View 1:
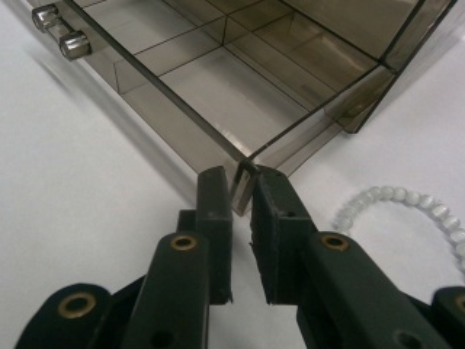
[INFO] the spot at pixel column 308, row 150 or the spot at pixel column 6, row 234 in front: The spot at pixel column 6, row 234
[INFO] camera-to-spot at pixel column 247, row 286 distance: 0.113 metres
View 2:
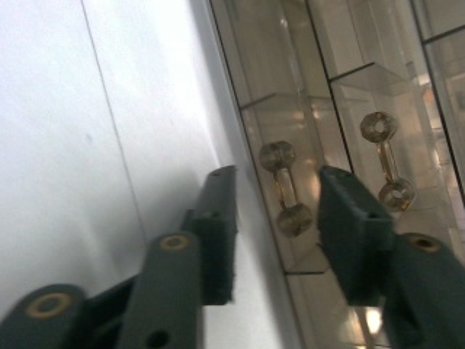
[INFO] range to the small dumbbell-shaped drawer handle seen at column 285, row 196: 0.135 metres
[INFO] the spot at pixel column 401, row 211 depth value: 0.113 metres
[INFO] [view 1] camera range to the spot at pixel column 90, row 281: 0.105 metres
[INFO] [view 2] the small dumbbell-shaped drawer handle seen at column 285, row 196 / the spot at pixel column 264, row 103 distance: 0.042 metres
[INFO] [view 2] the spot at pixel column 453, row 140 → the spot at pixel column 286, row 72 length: 0.068 metres
